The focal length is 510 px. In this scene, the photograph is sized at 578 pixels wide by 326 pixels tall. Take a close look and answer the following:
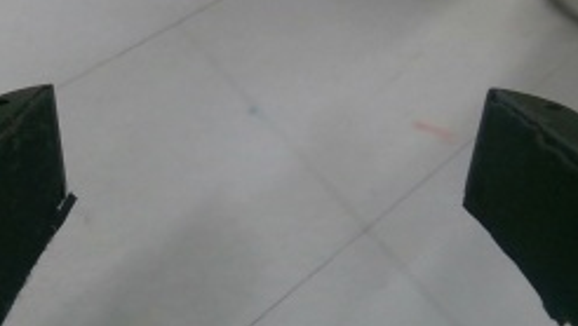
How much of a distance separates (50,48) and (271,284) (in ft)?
0.339

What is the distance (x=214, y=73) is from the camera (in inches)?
6.46

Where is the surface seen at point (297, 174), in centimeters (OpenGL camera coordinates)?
(0.2, -0.3, -15.3)

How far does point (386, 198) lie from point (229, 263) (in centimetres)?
5.1

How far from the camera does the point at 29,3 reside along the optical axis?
0.165 m

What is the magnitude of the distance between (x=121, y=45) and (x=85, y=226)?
0.063 m

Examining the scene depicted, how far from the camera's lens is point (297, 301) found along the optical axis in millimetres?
135

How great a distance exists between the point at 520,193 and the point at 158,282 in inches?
3.45

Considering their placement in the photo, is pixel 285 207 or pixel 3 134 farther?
pixel 285 207

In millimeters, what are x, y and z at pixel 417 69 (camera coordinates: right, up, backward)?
(43, 32, -179)

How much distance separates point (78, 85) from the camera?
153mm

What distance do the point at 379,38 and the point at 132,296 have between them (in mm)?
119

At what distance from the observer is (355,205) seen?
0.496 feet

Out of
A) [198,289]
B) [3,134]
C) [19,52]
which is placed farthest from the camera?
[19,52]

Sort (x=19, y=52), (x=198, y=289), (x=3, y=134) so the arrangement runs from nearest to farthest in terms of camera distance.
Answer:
(x=3, y=134) < (x=198, y=289) < (x=19, y=52)

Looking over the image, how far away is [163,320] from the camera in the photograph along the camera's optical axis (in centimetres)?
12.7

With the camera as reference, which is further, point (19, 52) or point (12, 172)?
point (19, 52)

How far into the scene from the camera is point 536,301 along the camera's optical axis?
0.486 feet

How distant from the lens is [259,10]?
18.0 cm

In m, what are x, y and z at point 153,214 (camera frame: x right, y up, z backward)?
(-0.038, -0.014, -0.139)

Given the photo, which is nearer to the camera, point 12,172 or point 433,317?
point 12,172

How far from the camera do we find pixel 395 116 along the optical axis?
168 mm

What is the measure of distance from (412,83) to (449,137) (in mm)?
22
